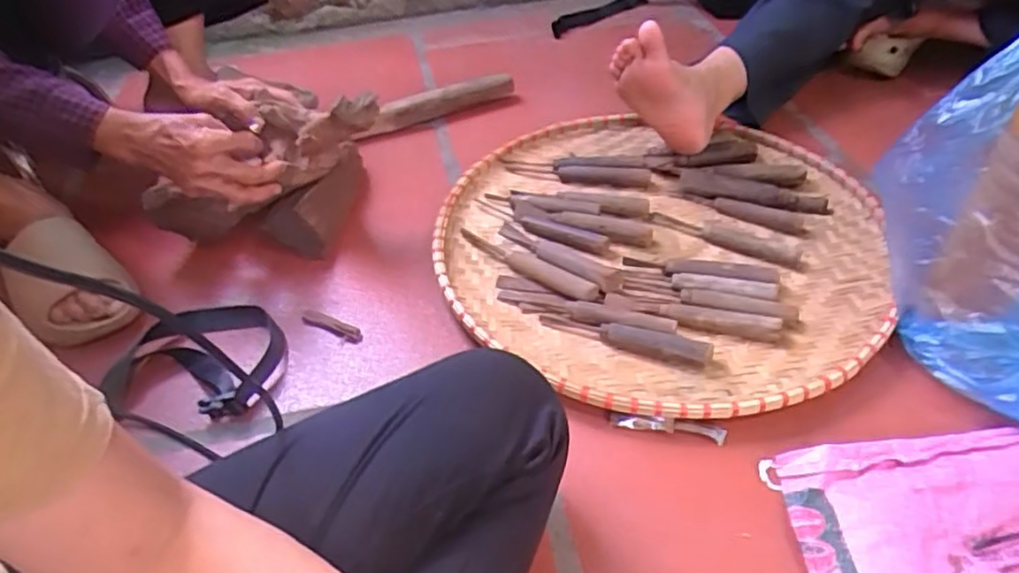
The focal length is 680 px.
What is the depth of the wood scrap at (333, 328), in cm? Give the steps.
Edge pixels: (302, 313), (363, 338)
True size ≈ 7.0 cm
Size in pixels = √((363 − 302)² + (338 − 313)²) = 66 px
Distance = focal length × true size / size in pixels = 680 × 7.0 / 66 = 72.1 cm
